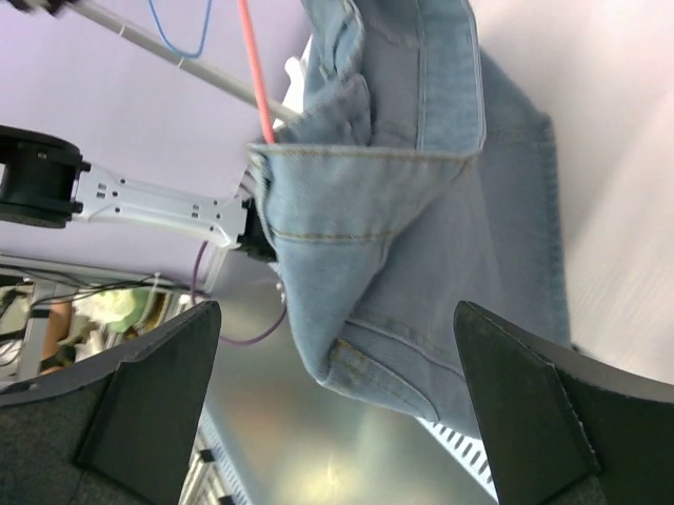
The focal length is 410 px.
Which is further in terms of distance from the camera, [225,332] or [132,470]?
[225,332]

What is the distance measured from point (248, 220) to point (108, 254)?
40.6 centimetres

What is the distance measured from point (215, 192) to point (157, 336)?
0.809 metres

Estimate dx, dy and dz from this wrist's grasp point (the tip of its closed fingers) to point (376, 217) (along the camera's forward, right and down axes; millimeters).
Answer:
(54, 19, -39)

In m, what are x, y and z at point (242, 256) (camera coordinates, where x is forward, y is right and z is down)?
(0.835, -0.199, -0.002)

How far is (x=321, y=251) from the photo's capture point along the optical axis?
200 mm

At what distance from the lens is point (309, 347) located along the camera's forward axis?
0.216 metres

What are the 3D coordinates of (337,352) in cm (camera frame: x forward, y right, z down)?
(22.4, -0.2, 5.2)

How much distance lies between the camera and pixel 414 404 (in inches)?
9.74

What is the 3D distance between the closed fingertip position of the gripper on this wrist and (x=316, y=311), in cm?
6.3

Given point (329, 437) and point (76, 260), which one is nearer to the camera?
point (329, 437)

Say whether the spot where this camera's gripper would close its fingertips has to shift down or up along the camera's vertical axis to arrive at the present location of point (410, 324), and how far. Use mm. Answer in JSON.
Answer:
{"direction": "down", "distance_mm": 21}

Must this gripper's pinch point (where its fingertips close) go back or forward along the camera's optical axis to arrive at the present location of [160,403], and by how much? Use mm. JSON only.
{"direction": "back", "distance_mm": 48}

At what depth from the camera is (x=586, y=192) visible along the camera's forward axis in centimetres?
39.5

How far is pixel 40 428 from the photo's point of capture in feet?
0.201

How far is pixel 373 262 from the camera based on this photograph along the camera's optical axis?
21.4 cm

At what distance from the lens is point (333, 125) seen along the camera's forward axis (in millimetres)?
218

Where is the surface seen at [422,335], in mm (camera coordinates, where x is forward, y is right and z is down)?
(253, 50, 48)

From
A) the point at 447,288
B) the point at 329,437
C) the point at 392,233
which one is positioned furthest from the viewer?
the point at 329,437

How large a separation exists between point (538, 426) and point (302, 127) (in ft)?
0.561

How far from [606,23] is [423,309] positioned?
1.224 feet

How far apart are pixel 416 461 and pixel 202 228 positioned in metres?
0.381

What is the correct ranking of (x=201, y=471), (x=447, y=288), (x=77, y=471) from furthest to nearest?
(x=201, y=471) → (x=447, y=288) → (x=77, y=471)

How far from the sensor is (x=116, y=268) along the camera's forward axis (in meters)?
0.815

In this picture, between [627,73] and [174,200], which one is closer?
[627,73]

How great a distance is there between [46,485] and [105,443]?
0.013 metres

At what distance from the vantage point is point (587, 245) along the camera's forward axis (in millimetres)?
386
